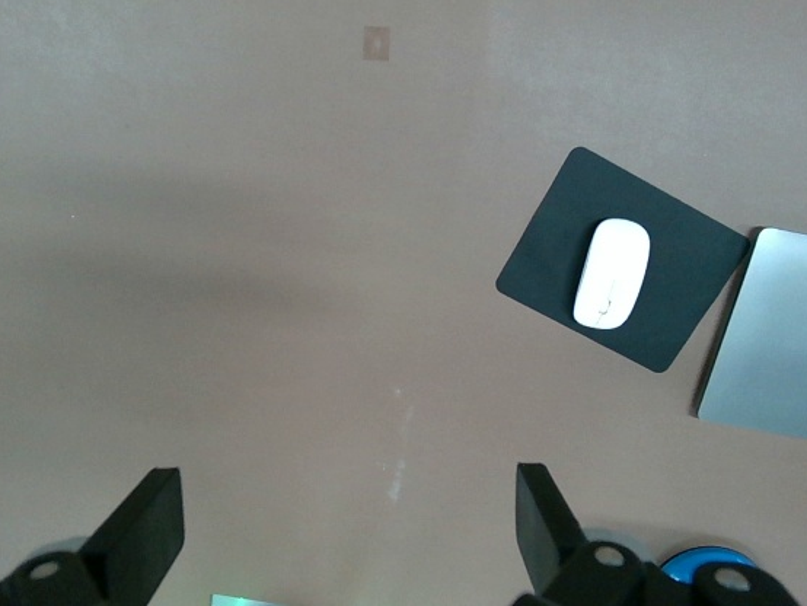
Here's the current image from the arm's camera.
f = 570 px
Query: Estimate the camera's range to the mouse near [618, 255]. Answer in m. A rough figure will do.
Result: around 0.54m
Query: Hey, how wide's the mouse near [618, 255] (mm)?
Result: around 58mm
